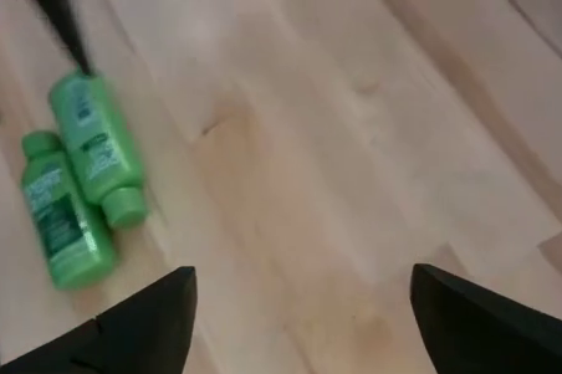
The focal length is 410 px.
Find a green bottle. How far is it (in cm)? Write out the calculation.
Location: (72, 229)
Edge pixels: (33, 217), (84, 201)
Size in pixels = √((84 - 33)² + (217 - 201)²) = 53 px
Real size ≈ 3.1 cm
Depth = focal length · real size / size in pixels = 410 · 3.1 / 53 = 24.0 cm
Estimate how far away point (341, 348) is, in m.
0.198
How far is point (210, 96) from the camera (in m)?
0.237
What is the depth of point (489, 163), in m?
0.187
